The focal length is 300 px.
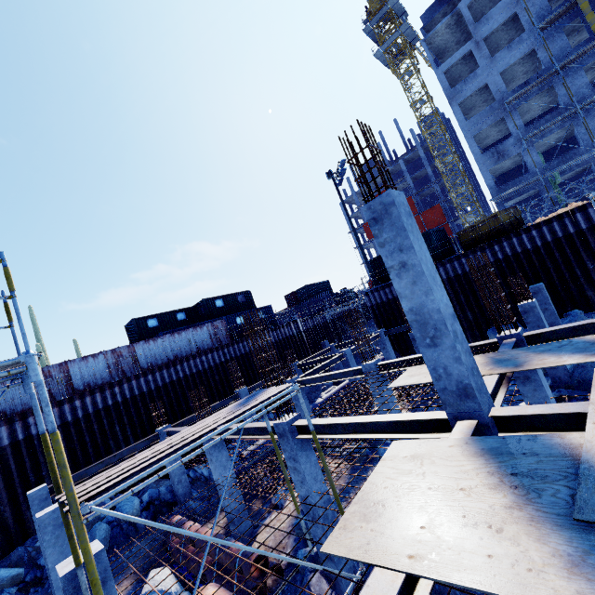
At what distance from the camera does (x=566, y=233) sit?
656 inches

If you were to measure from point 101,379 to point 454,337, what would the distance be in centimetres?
2228

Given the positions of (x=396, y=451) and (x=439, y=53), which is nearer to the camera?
(x=396, y=451)

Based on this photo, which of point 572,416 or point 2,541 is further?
point 2,541

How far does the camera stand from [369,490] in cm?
407

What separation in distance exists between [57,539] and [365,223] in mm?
65465

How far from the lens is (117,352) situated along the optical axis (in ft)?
69.3

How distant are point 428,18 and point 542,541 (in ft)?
183

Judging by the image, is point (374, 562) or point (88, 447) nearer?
point (374, 562)

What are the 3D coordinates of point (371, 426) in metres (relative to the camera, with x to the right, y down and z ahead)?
(1.65, 2.88, 6.65)

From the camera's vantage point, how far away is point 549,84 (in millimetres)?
27219

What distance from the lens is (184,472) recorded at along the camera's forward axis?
15094 millimetres

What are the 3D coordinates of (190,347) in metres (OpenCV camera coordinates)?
(-8.93, 4.14, 24.75)

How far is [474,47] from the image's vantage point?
1196 inches

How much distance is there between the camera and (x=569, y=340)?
672cm

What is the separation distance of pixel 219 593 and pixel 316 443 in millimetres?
3917

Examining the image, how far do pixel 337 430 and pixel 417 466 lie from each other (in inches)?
132

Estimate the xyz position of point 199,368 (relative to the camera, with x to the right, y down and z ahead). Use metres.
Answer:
(-7.30, 5.30, 22.16)

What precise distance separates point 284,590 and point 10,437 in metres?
15.2

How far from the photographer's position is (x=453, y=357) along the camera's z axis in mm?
4977

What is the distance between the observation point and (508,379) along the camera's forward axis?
22.5 feet

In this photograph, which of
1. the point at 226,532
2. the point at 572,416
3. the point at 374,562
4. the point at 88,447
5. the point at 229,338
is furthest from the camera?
the point at 229,338

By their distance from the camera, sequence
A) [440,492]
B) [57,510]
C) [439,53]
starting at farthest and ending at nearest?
[439,53] → [57,510] → [440,492]
